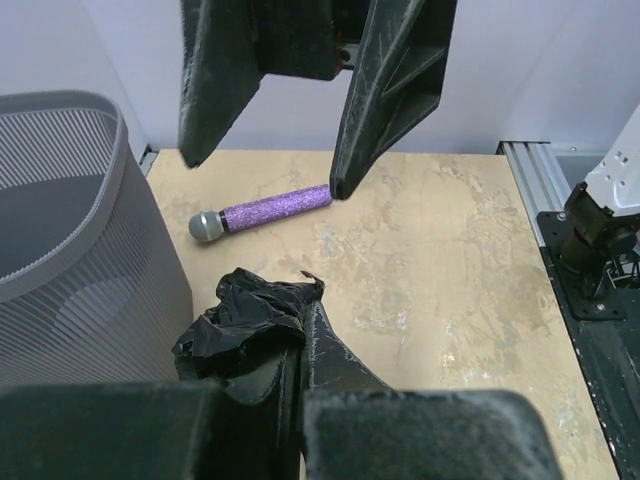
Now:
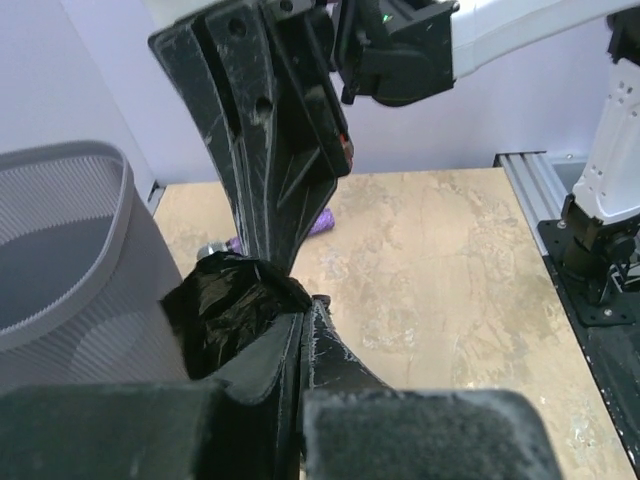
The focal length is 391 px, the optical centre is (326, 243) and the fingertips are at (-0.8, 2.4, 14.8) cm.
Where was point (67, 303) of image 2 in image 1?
[52, 261]
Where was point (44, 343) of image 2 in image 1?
[25, 303]
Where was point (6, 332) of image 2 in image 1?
out of view
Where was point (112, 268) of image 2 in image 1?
[102, 228]
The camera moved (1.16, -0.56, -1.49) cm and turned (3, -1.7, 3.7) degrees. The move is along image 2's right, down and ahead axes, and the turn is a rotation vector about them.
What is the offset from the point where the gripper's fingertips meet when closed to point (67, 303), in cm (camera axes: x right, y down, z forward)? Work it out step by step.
Same point in image 1: (52, 261)
Lens distortion: small
Corrected for the turn = (52, 261) rotated by (-3, 1.7, -3.7) degrees = (70, 298)
Shift in y = 298 - 303 = -5 px, too small to triangulate
Depth: about 28.1 cm
Right of the camera: about -18.9 cm
Down from the camera: about 4.4 cm
Offset = (right, down, depth) - fingertips = (-18.9, 4.4, 28.1) - (-0.8, 2.4, 14.8) = (-18.1, 2.0, 13.3) cm
Between the fingers? no
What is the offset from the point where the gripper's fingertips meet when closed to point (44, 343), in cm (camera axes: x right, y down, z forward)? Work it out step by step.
Same point in image 1: (25, 303)
Lens distortion: small
Corrected for the turn = (25, 303) rotated by (-3, 1.7, -3.7) degrees = (45, 341)
Shift in y = 341 - 343 = -2 px, too small to triangulate
Depth: about 28.9 cm
Right of the camera: about -21.1 cm
Down from the camera: about 7.5 cm
Offset = (right, down, depth) - fingertips = (-21.1, 7.5, 28.9) - (-0.8, 2.4, 14.8) = (-20.3, 5.1, 14.1) cm
Between the fingers? no
